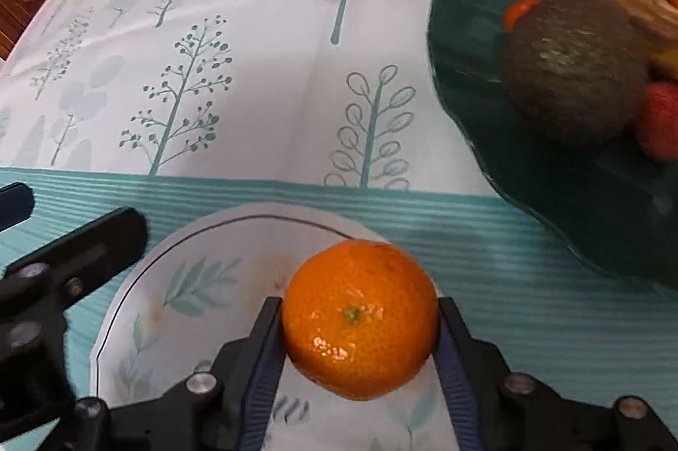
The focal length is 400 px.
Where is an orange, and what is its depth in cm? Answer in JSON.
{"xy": [358, 312], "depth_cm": 9.9}
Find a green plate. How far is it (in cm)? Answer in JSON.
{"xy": [626, 212], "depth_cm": 13.5}
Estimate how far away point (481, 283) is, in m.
0.151
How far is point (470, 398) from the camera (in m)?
0.077
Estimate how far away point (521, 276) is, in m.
0.148
